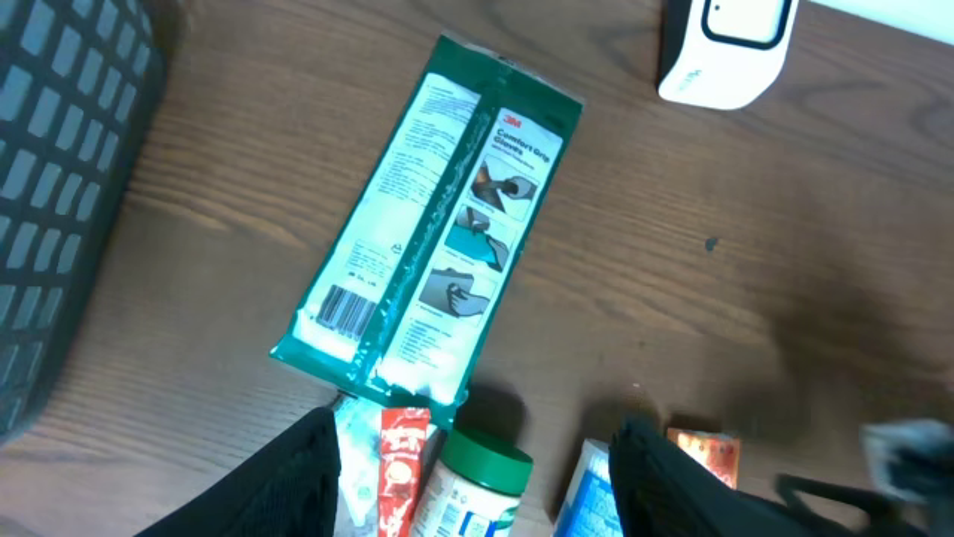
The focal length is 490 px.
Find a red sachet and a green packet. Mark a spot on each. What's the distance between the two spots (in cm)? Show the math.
Red sachet: at (406, 422), depth ≈ 33.7 cm
Green packet: at (385, 334), depth ≈ 35.3 cm
Offset in the image plane ≈ 6.2 cm
Depth offset = 35.3 - 33.7 = 1.6 cm
Total distance = √(offset in the image plane² + depth offset²) = √(6.2² + 1.6²) = 6.4 cm
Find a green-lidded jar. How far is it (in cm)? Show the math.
Pixel: (479, 479)
Opposite edges: (429, 477), (516, 509)
Apparent size = √((516 - 429)² + (509 - 477)²) = 93 px
Real size ≈ 6.3 cm
Distance = focal length × real size / apparent size = 490 × 6.3 / 93 = 33.2 cm
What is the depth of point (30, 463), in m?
0.345
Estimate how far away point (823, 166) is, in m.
0.455
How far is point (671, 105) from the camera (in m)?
0.441
